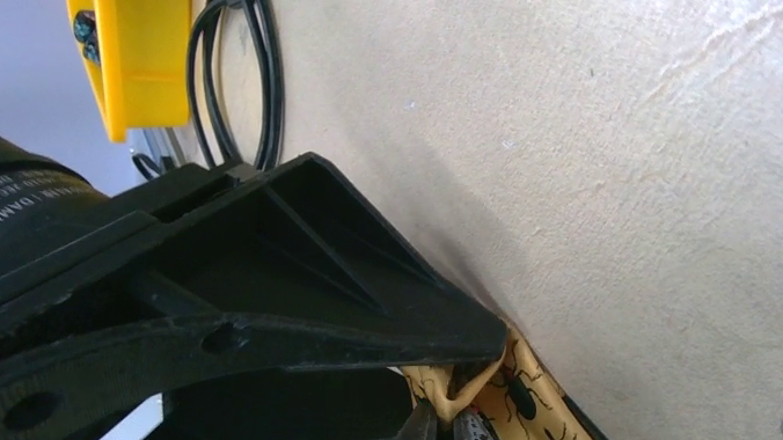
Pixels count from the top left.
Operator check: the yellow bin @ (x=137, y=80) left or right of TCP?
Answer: Left, no doubt.
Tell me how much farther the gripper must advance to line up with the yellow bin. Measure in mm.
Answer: Around 321 millimetres to go.
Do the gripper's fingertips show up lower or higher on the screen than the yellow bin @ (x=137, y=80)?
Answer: The gripper's fingertips are lower in the shot.
